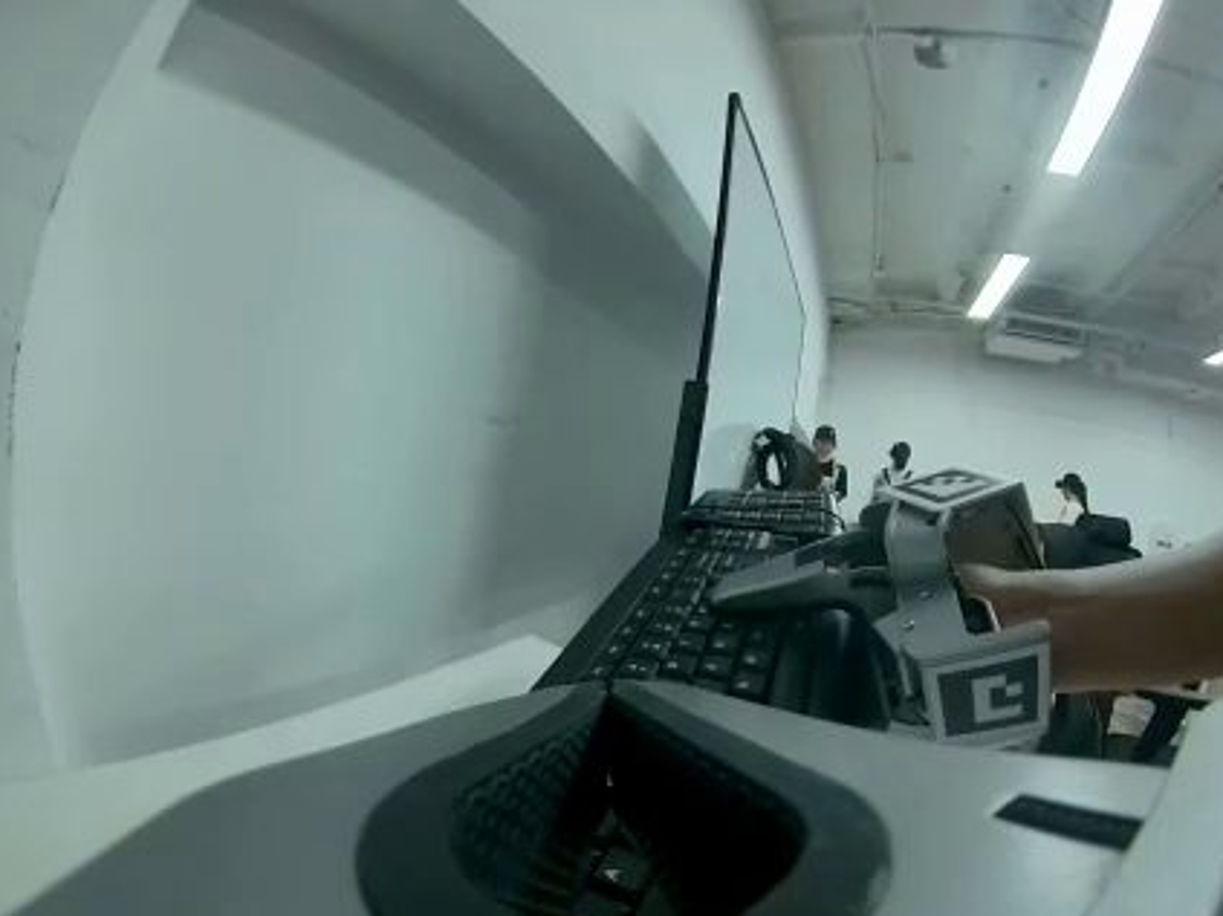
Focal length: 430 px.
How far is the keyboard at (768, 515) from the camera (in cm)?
39.0
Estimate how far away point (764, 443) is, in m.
1.097
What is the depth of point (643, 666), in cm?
21.7
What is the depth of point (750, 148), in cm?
70.6
